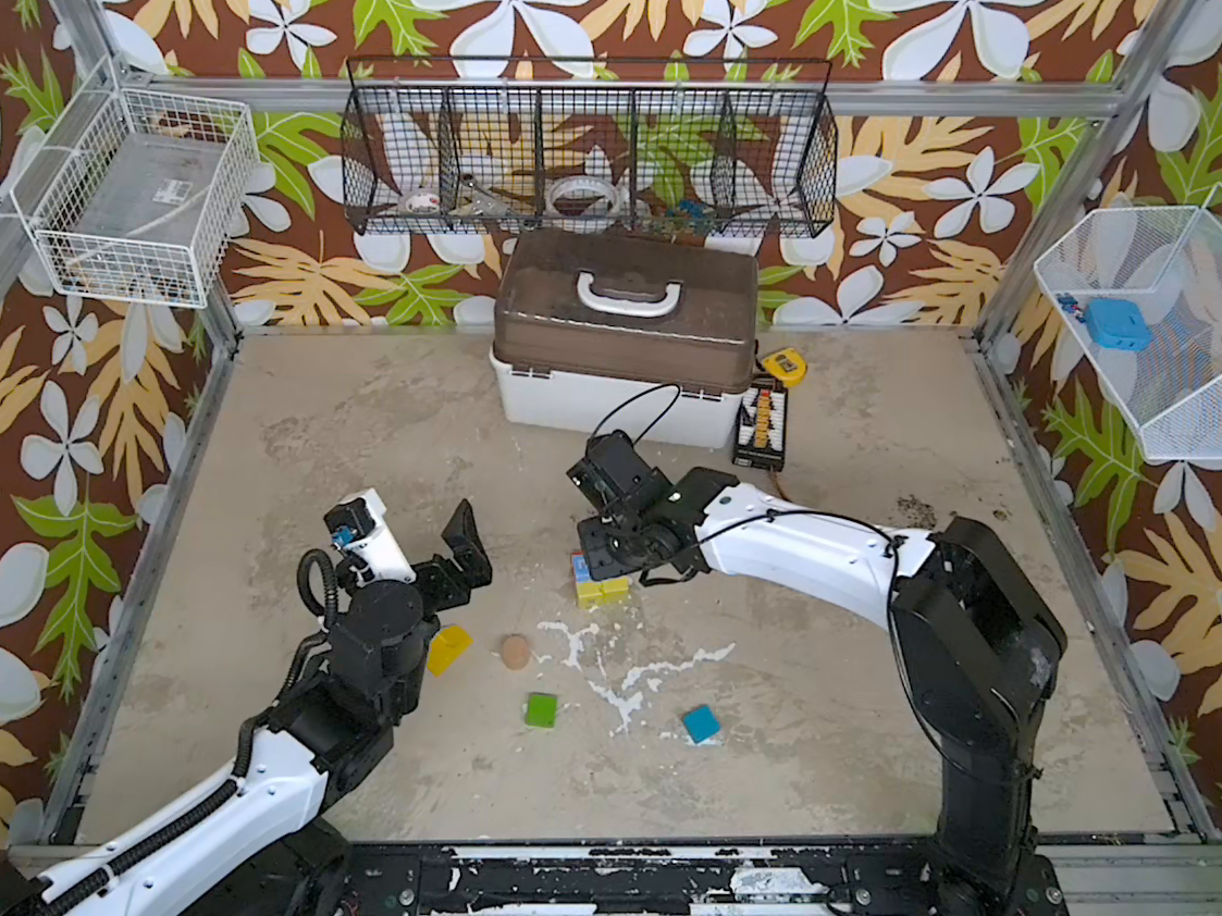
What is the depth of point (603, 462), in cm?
71.8
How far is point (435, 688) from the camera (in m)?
0.895
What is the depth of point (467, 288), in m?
1.206
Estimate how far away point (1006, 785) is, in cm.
55.8
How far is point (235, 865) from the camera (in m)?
0.538
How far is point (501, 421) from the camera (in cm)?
110.5
